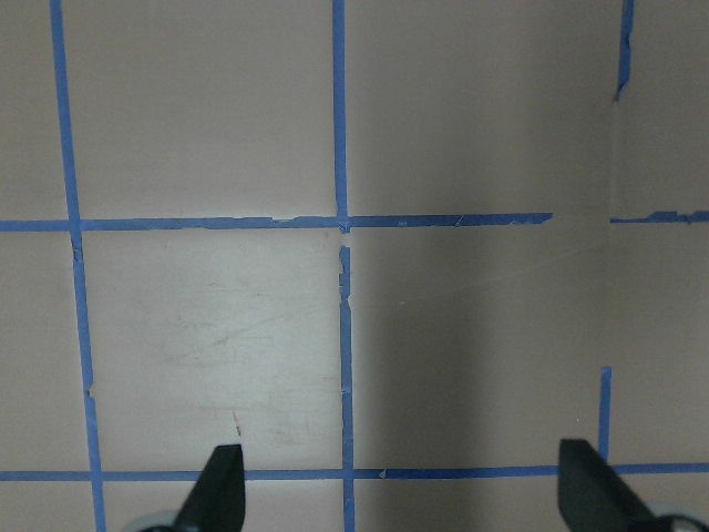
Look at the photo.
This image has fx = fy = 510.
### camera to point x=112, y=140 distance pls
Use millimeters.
447 mm

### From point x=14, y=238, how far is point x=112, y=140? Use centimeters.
12.7 cm

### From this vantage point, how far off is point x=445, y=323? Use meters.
0.468 m

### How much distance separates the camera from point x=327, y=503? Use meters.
0.491 m

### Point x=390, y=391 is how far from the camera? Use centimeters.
47.6 cm

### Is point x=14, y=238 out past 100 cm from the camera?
no

